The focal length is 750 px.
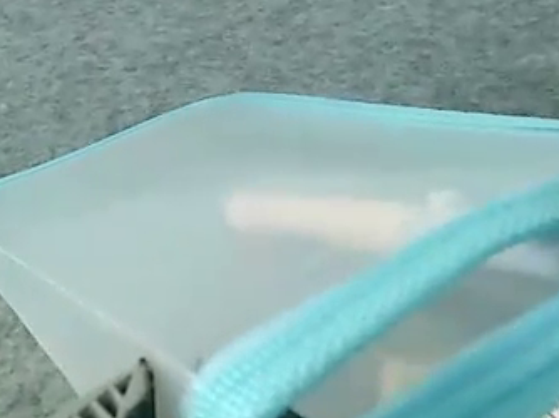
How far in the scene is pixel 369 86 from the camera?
314 mm

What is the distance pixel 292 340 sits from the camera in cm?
11.3

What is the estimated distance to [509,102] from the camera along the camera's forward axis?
302 mm

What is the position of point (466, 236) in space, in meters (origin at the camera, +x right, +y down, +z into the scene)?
(0.031, 0.005, 0.129)

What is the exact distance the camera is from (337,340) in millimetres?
114

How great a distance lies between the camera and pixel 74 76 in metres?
0.328

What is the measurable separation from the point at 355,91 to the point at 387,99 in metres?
0.014

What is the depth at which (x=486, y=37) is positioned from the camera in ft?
1.086

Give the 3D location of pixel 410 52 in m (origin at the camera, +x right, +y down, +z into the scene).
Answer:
(0.055, -0.066, 0.328)

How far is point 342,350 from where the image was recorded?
0.372 feet

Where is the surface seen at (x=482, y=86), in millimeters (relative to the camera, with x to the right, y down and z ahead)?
(81, -49, 310)

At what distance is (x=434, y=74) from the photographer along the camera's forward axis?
0.317 meters

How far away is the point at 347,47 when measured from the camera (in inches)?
13.07
